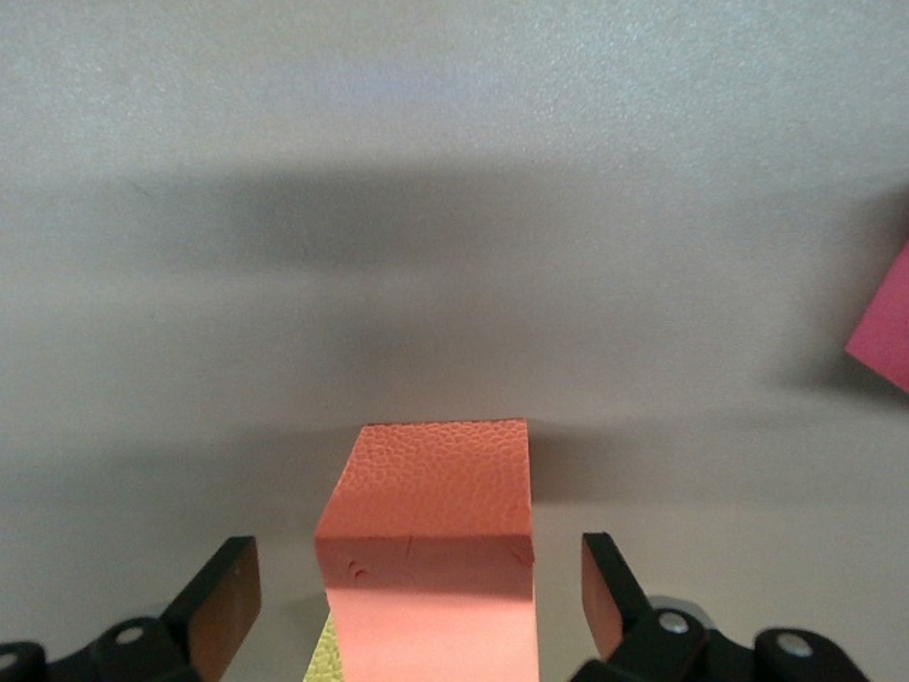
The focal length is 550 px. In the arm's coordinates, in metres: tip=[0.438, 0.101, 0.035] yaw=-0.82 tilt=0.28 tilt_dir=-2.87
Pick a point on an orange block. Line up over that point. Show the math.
Orange block: at (431, 547)
Where the gripper would land: (421, 543)
Offset right in the image ≈ 0.006 m
Offset up in the image ≈ 0.012 m
Image right, in the arm's axes = (cos(yaw), sin(yaw)) = (cos(-0.82), sin(-0.82)) = (0.682, -0.731)
Image up, in the arm's axes = (-sin(yaw), cos(yaw)) = (0.731, 0.682)
Move = offset right × image right + offset up × image up = 0.006 × (0.682, -0.731) + 0.012 × (0.731, 0.682) = (0.013, 0.004) m
Goal = tip + move = (0.438, 0.101) + (0.013, 0.004) = (0.451, 0.105) m
Length of the move = √(0.013² + 0.004²) = 0.014 m
Lined up to begin with (within 0.02 m)? 0.014 < 0.02, so yes
